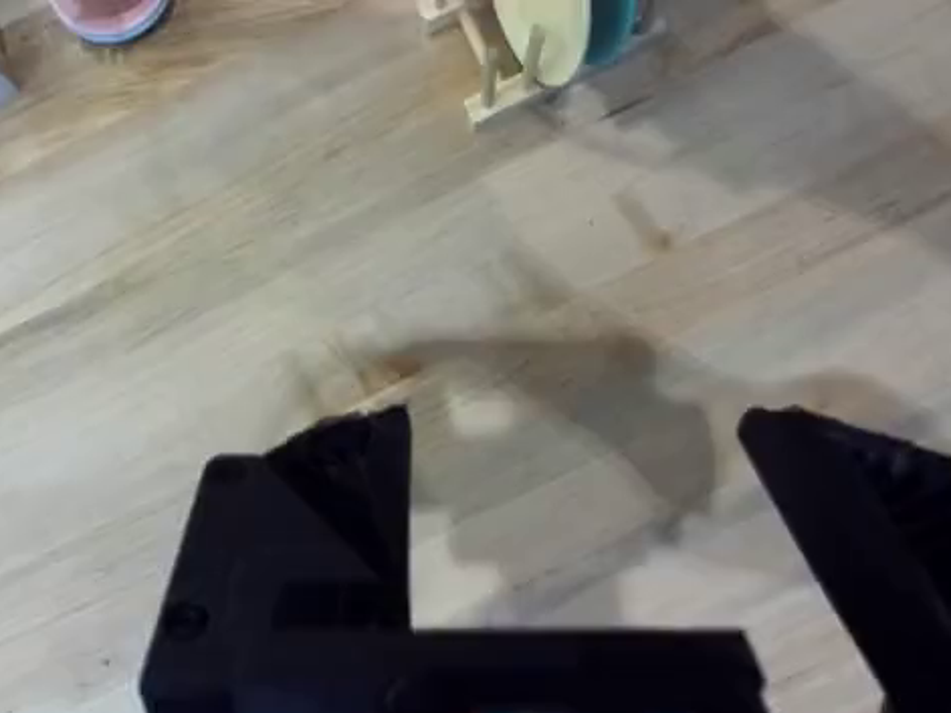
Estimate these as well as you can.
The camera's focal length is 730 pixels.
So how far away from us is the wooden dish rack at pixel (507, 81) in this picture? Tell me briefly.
The wooden dish rack at pixel (507, 81) has a depth from the camera of 17.2 inches.
